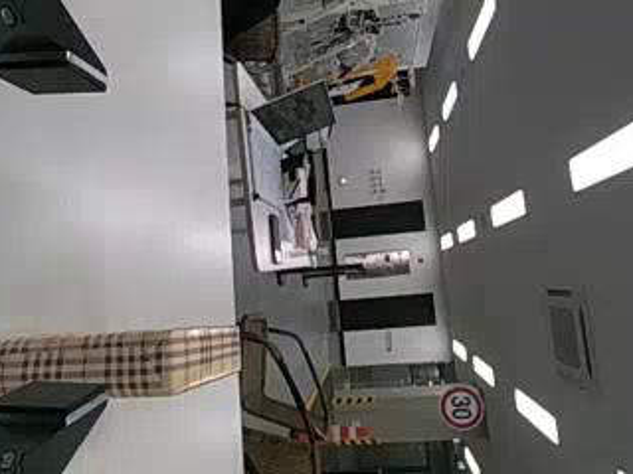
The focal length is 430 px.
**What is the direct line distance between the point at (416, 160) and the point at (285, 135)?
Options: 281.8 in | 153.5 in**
281.8 in

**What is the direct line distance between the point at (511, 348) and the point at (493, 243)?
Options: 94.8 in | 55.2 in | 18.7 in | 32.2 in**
55.2 in

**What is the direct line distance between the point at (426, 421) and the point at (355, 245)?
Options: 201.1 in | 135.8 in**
135.8 in

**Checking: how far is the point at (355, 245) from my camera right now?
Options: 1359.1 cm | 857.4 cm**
857.4 cm

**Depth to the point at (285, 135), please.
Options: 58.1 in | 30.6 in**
58.1 in

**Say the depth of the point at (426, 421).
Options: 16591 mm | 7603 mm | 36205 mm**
7603 mm

